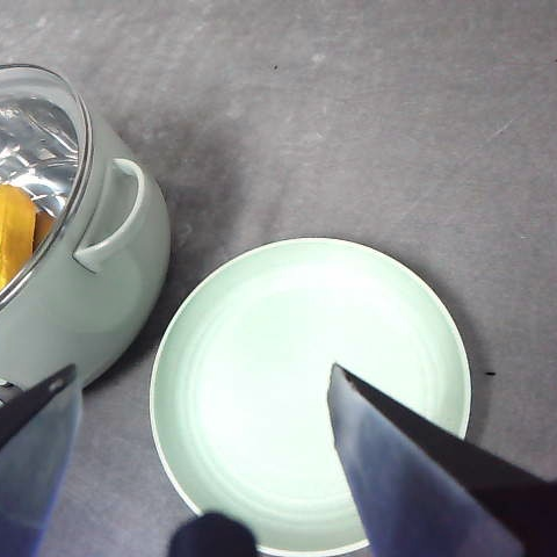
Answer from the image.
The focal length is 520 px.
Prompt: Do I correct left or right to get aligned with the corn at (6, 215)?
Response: left

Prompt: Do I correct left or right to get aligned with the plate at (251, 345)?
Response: right

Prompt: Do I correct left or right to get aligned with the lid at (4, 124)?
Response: left

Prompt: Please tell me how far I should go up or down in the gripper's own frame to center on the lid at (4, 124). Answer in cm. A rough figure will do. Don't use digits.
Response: up three centimetres

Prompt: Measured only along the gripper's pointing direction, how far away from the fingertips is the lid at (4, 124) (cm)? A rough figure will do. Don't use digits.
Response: thirty-four centimetres

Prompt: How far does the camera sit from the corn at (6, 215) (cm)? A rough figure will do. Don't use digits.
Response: forty-one centimetres

